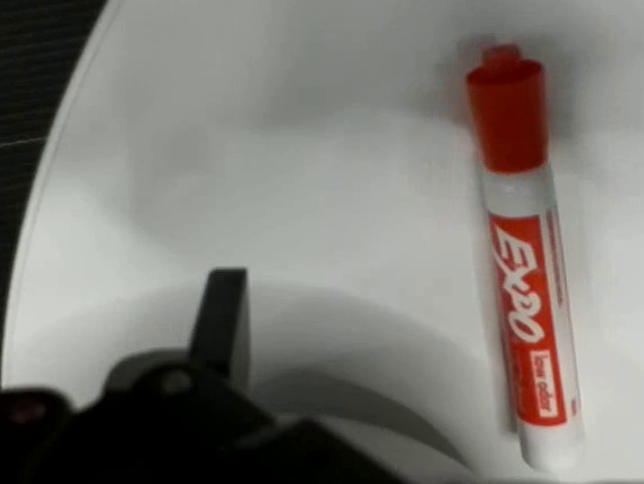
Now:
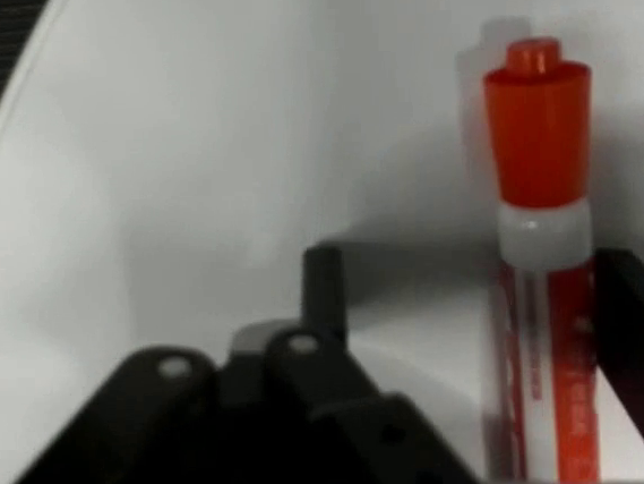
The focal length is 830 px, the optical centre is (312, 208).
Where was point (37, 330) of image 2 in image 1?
[87, 301]
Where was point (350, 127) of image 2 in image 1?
[312, 135]
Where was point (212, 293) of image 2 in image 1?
[217, 264]
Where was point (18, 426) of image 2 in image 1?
[77, 374]
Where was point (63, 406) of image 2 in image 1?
[111, 357]
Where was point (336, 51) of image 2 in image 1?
[296, 81]
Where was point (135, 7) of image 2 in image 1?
[144, 61]
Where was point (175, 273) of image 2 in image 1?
[188, 252]
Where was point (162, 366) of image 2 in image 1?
on the gripper
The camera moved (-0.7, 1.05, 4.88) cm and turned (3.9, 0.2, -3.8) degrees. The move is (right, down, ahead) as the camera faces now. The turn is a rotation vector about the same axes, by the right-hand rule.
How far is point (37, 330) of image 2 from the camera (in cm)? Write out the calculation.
Same point in image 1: (87, 301)
Lens distortion: small
Without the rotation = (87, 301) rotated by (-3.9, -0.2, 3.8) degrees = (74, 343)
Disparity in x = 74 − 37 = 37 px
Pixels from centre = 74 − 312 = -238 px
Depth = (focal length × move right − pixels from centre × move ahead) / disparity = (830 × (-0.7) − (-238) × 4.88) / 37 = (-581 − (-1161.44)) / 37 = 580.44 / 37 = 15.7 cm
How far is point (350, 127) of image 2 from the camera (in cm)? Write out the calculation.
Same point in image 1: (312, 135)
Lens distortion: small
Without the rotation = (312, 135) rotated by (-3.9, -0.2, 3.8) degrees = (312, 192)
Disparity in y = 192 − 127 = 65 px
Pixels from centre = 192 − 208 = -16 px
Depth = (focal length × move down − pixels from centre × move ahead) / disparity = (830 × 1.05 − (-16) × 4.88) / 65 = (871.5 − (-78.08)) / 65 = 949.58 / 65 = 14.6 cm
